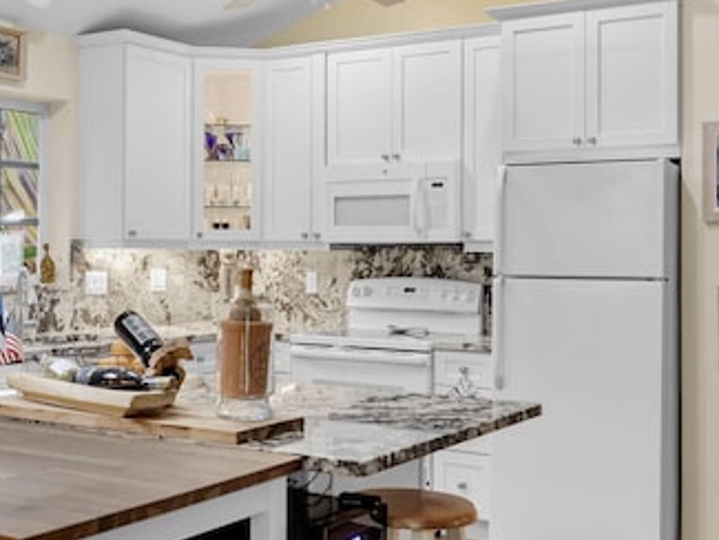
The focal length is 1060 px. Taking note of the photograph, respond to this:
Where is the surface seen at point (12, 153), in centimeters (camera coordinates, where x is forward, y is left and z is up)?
(521, 176, 59)

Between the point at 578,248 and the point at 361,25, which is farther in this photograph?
the point at 361,25

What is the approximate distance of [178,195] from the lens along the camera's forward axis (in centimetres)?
552

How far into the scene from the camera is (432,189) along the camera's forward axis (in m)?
5.30

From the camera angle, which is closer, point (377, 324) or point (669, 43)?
point (669, 43)

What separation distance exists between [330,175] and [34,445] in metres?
3.68

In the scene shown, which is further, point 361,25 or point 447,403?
point 361,25

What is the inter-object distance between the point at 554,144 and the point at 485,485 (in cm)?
155

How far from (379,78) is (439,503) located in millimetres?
3358

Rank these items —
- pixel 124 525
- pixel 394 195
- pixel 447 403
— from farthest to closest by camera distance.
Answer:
pixel 394 195 > pixel 447 403 > pixel 124 525

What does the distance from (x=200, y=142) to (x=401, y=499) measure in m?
3.53

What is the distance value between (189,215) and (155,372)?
3267 millimetres

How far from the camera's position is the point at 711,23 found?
4458 mm

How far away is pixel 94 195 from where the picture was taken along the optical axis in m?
5.30

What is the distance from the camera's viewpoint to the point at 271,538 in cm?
188

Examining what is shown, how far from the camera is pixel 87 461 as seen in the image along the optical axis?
186 cm

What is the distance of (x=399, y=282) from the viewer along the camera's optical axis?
559cm

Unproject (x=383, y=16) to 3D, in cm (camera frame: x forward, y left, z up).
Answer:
(584, -13, 139)

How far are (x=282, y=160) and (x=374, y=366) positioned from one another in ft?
4.35

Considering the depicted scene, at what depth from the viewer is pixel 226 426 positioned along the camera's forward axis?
211 centimetres

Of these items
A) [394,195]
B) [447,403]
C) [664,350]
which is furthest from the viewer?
[394,195]

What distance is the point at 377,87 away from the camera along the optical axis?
548 centimetres

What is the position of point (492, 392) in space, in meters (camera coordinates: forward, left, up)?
(4.81, -0.58, -0.54)
